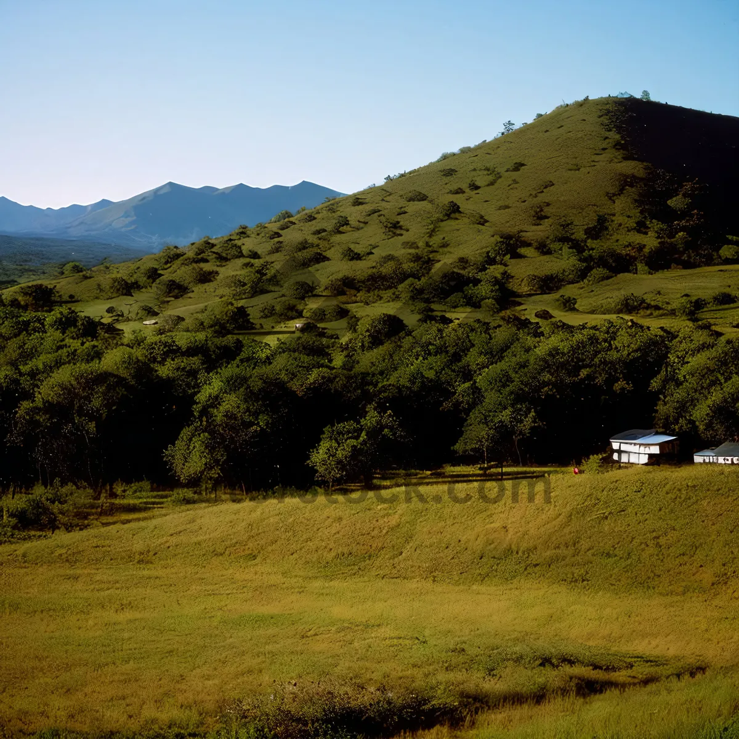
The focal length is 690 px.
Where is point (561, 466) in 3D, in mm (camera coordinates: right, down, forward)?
(14104, 7131, 50969)

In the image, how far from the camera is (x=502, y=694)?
64.4 feet

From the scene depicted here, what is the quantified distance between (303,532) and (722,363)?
121ft

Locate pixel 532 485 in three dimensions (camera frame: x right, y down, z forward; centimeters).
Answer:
(892, 636, 3797)

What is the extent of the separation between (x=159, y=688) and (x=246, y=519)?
1958 centimetres

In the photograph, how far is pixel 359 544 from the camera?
35.8m

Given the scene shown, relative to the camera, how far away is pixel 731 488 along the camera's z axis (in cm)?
3341

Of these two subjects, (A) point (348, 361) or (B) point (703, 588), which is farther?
(A) point (348, 361)

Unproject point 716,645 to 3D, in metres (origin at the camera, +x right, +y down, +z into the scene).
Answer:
(11.64, 9.24, 23.25)

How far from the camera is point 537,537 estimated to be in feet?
110

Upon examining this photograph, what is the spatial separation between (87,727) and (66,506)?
28.8m

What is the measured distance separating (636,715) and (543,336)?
53.0 m

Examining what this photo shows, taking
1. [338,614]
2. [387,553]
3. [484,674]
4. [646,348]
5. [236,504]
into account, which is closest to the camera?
[484,674]

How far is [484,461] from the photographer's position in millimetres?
51250

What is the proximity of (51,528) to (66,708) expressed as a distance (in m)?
24.3

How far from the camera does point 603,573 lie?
30.6 meters

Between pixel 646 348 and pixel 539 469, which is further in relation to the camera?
pixel 646 348

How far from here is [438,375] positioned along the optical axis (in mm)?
60781

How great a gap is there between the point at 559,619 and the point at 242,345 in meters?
51.3

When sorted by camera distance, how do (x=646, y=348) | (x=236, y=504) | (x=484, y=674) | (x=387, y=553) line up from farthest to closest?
(x=646, y=348) > (x=236, y=504) > (x=387, y=553) > (x=484, y=674)

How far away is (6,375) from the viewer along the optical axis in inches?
2227

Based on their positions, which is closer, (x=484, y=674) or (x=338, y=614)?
(x=484, y=674)

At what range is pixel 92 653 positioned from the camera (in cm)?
2328
